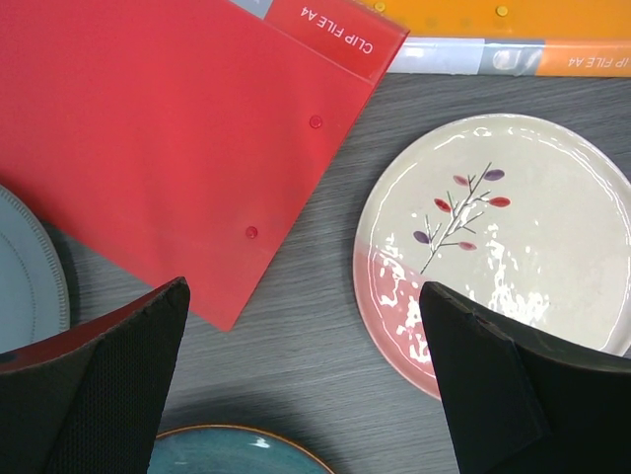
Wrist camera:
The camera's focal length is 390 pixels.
To move the grey-green plate seen at (34, 290) toward the middle of the image, do I slide it right or left?
right
To separate the red book seen at (174, 128) from the gripper, is it good advice to move the red book seen at (174, 128) toward the camera image's left?
yes
